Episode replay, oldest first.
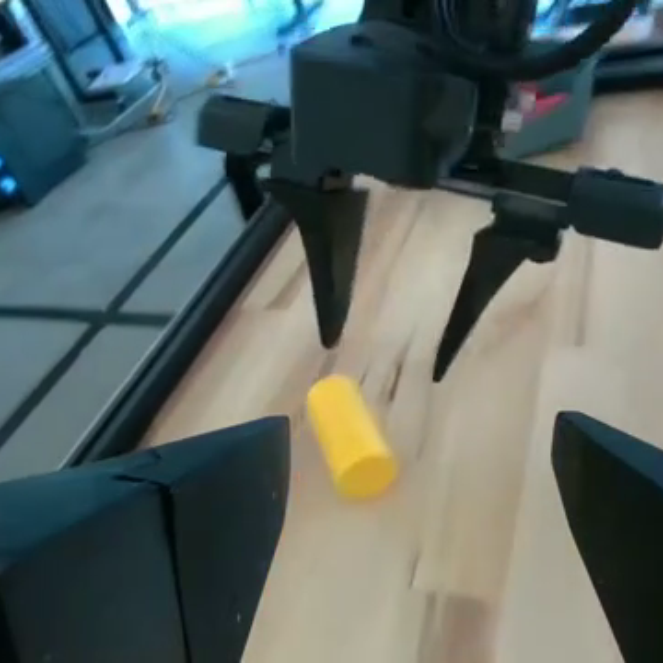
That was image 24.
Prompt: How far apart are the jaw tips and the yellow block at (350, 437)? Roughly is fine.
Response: Around 183 millimeters to the yellow block at (350, 437).

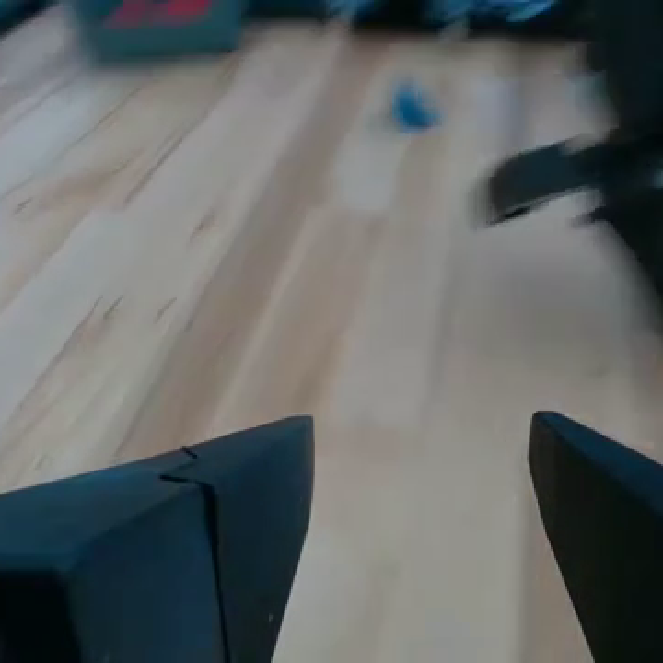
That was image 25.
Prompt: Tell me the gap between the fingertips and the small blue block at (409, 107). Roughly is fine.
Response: 376 millimeters from the fingertips.

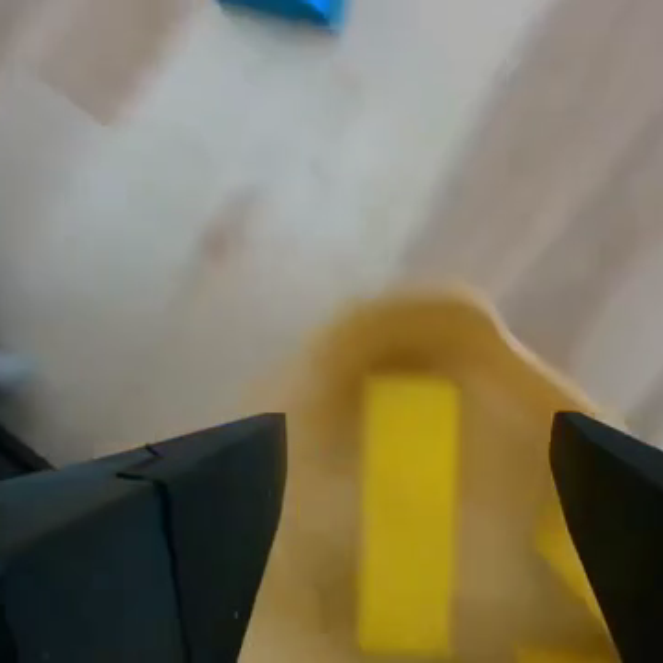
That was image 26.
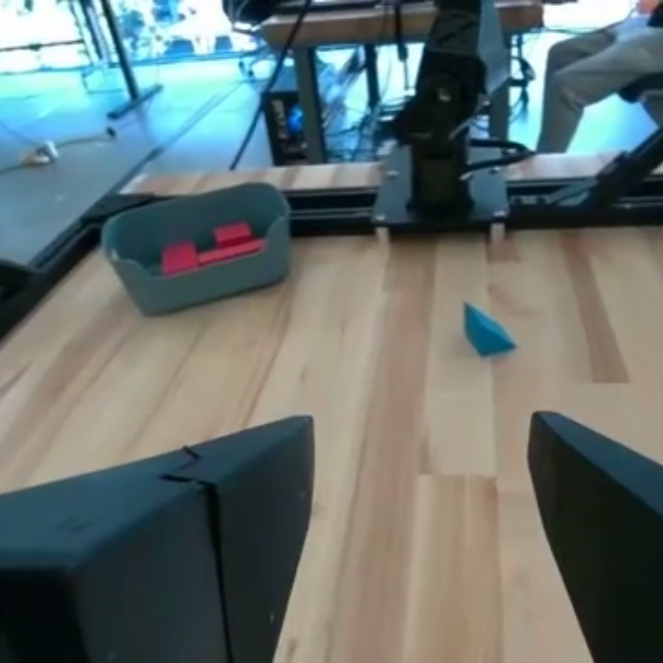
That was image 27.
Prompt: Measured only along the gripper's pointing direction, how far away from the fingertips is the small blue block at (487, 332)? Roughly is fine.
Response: 299 millimeters ahead.

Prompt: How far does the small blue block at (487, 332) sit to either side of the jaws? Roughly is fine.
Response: Just about 74 millimeters to the right.

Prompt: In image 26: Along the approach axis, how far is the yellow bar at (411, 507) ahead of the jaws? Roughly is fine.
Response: Close to 41 millimeters.

